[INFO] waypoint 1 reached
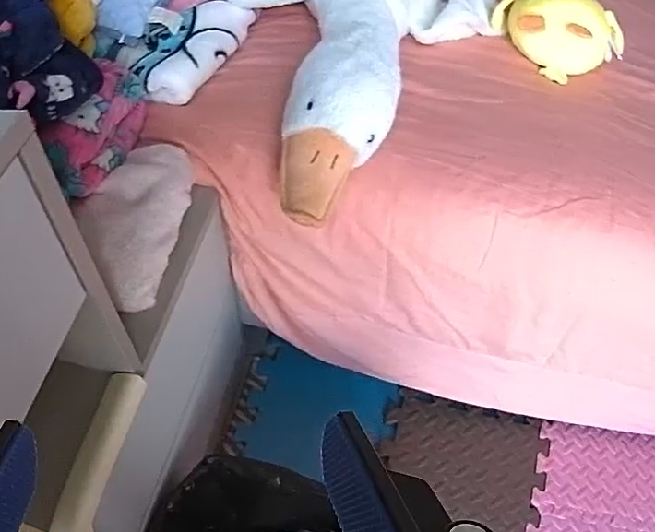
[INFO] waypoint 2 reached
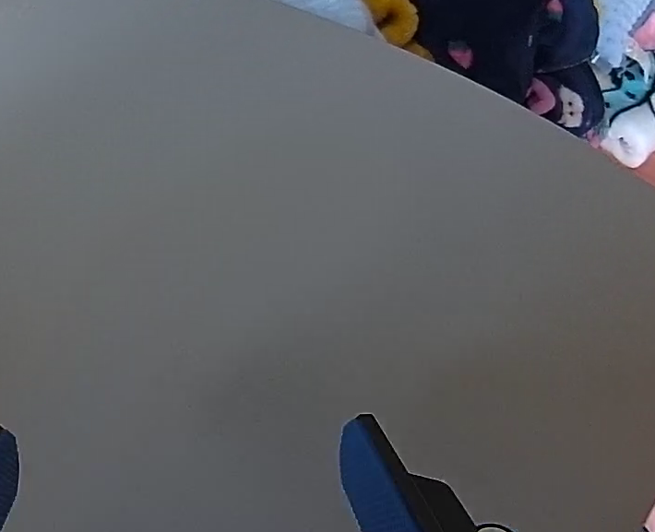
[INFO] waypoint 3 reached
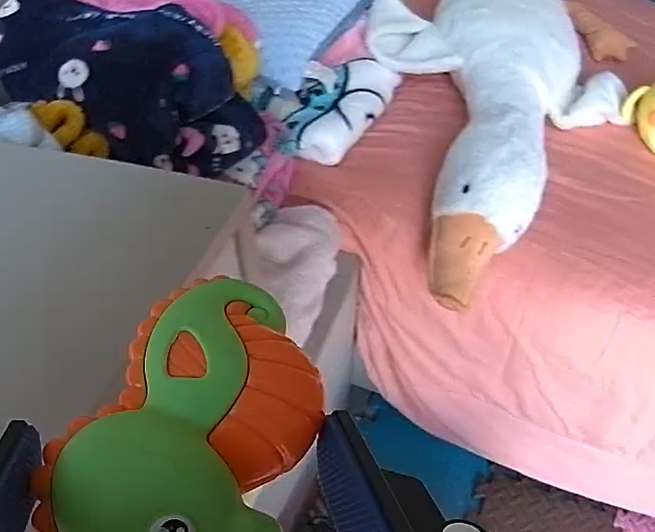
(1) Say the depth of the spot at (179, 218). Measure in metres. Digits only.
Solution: 0.322
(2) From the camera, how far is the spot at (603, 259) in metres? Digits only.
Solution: 0.687
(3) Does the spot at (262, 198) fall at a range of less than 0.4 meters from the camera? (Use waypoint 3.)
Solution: no
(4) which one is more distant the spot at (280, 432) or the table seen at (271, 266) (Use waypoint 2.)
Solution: table seen at (271, 266)
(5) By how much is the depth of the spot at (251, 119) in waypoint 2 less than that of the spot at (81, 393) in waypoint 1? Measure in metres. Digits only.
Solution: 0.291
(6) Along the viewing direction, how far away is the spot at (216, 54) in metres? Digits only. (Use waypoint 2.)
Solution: 0.268
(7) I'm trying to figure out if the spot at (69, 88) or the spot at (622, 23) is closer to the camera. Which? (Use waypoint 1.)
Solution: spot at (69, 88)
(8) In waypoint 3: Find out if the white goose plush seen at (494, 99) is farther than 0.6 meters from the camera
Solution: yes
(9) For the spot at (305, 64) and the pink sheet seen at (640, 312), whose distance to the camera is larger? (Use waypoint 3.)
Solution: spot at (305, 64)
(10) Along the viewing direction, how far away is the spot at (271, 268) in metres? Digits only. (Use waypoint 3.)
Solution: 0.652
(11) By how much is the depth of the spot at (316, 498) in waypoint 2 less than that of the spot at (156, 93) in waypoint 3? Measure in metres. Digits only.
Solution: 0.373
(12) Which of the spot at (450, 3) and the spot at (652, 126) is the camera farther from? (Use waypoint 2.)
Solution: spot at (652, 126)
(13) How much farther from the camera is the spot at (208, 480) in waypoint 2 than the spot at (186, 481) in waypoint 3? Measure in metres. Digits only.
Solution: 0.052
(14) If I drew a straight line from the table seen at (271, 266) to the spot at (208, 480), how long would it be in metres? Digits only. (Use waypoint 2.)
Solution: 0.075
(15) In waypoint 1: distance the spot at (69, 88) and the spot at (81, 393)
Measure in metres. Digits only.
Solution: 0.333
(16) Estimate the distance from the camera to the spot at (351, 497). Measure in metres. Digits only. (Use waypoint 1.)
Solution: 0.099
